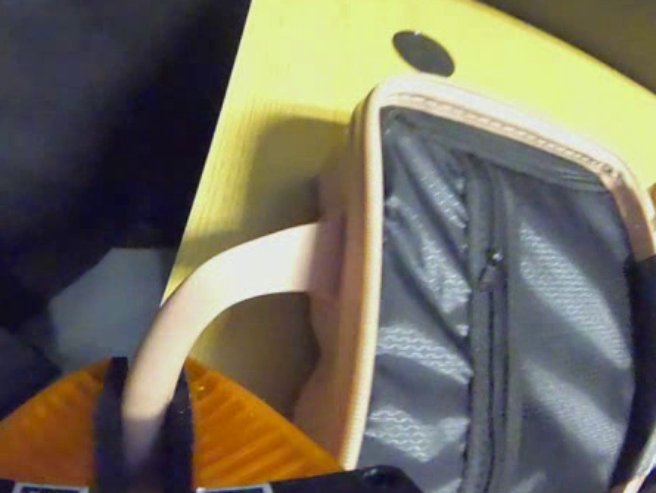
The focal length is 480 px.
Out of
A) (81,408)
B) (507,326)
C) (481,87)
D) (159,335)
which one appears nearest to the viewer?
(81,408)

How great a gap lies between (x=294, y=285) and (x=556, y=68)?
0.408 metres

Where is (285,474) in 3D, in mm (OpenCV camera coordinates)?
(-4, 55, 91)

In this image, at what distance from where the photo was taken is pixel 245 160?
24.1 centimetres

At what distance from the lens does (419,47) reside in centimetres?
34.0

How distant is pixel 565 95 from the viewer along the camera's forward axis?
40.7 cm

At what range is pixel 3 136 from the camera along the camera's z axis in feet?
1.127

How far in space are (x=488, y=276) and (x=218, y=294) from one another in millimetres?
126

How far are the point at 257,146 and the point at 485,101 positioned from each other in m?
0.123

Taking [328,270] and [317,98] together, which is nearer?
[328,270]

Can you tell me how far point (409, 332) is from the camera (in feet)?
0.596

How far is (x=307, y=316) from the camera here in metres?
0.206

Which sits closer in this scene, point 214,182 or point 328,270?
point 328,270

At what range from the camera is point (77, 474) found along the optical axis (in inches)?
3.03

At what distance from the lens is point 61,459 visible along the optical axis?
0.263 ft

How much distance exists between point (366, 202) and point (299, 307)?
6.6cm

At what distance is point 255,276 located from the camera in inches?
6.29

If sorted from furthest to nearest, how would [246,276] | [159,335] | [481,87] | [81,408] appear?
1. [481,87]
2. [246,276]
3. [159,335]
4. [81,408]

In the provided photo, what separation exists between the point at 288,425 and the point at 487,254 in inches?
5.46

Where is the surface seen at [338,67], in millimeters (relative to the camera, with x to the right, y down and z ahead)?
(12, -130, 296)

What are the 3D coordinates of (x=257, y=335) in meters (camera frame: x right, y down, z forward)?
(-0.028, 0.043, 0.199)

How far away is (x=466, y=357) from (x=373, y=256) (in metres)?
0.076

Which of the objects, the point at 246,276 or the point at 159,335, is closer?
the point at 159,335
